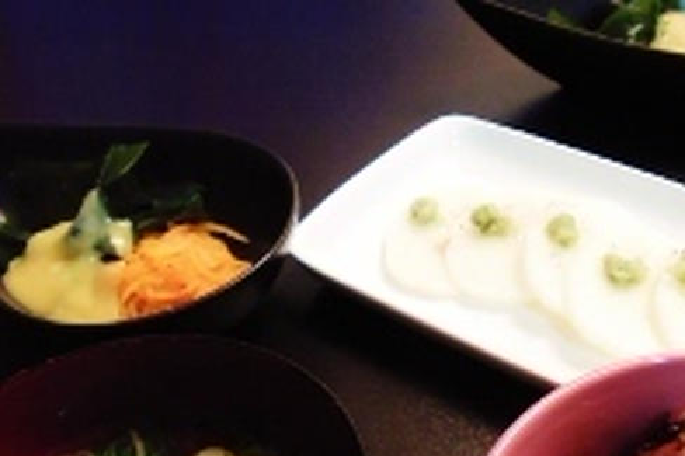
the shredded carrot at pixel (177, 267) to the spot at pixel (381, 401) straight line = 3.2 inches.
the spot at pixel (542, 444) to the spot at pixel (644, 86) straight line = 9.6 inches.
depth of the shredded carrot at pixel (177, 267) = 22.7 inches.
the spot at pixel (542, 444) or the spot at pixel (552, 323) in front = The spot at pixel (542, 444).
the spot at pixel (644, 86) depth estimate = 25.8 inches.
lens-to-spot at pixel (381, 401) distance = 22.6 inches.
